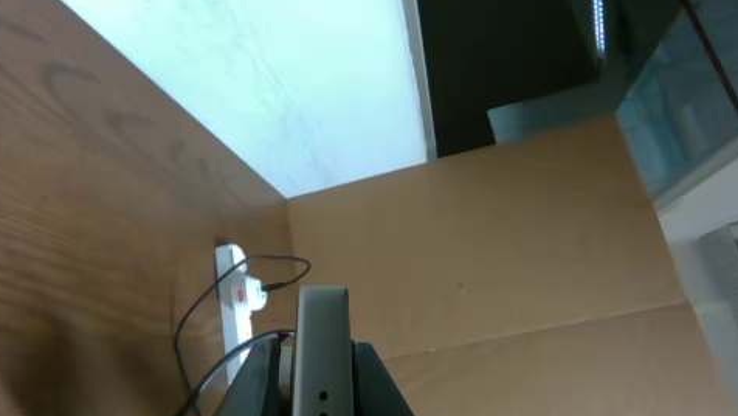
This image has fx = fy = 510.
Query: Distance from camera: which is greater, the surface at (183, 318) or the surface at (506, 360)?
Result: The surface at (506, 360)
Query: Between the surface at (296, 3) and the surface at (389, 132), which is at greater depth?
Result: The surface at (389, 132)
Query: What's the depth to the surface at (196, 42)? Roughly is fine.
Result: 0.64 meters
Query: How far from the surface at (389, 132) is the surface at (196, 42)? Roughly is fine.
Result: 0.47 meters
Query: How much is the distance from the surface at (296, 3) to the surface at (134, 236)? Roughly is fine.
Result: 0.35 meters
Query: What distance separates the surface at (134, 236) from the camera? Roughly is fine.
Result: 0.57 meters
